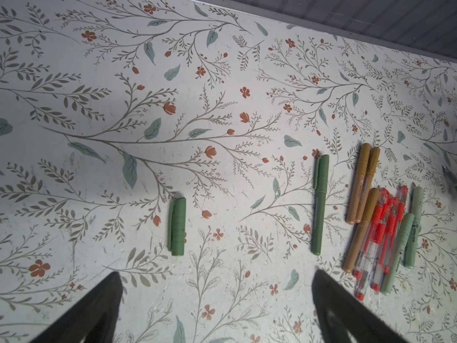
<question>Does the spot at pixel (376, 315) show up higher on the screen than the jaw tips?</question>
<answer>no</answer>
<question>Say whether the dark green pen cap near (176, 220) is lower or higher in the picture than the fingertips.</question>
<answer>higher</answer>
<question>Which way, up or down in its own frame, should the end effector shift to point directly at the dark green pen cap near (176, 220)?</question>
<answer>down</answer>
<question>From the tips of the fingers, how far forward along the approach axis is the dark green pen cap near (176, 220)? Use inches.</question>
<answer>4.0 inches</answer>
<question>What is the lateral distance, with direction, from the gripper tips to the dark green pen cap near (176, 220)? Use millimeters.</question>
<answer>left by 42 millimeters</answer>
